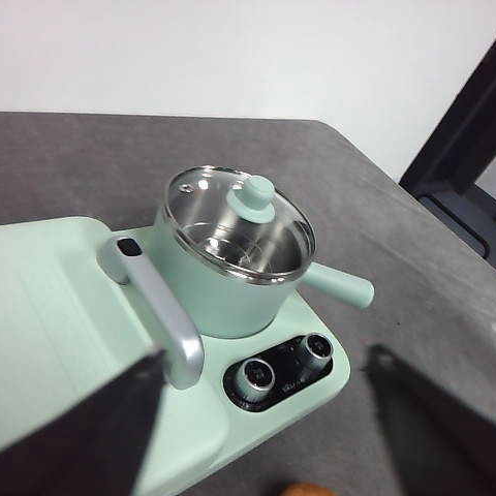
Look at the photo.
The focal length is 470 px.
> Is the hand placed to the left of the lid?
a: No b: Yes
a
> Down or up: in the picture, where is the knob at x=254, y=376 compared with the lid?
a: up b: down
b
> From the camera's perspective, does the knob sit right or left of the hand?
a: right b: left
b
